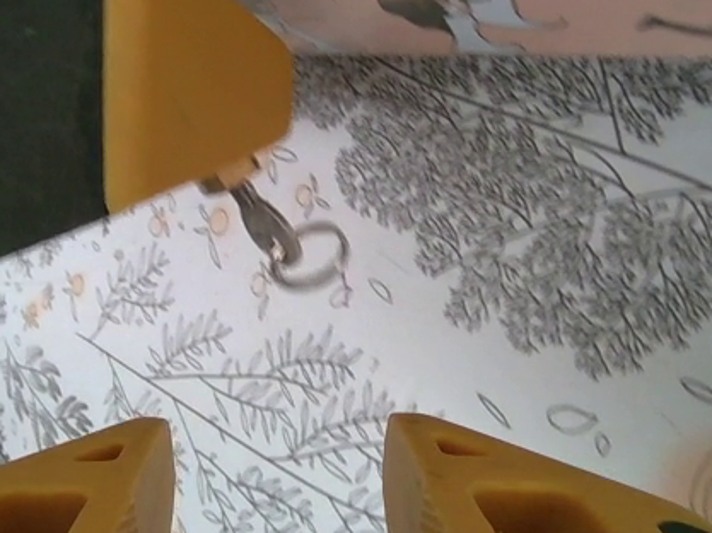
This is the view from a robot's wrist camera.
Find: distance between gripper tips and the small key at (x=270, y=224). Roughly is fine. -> 98 mm
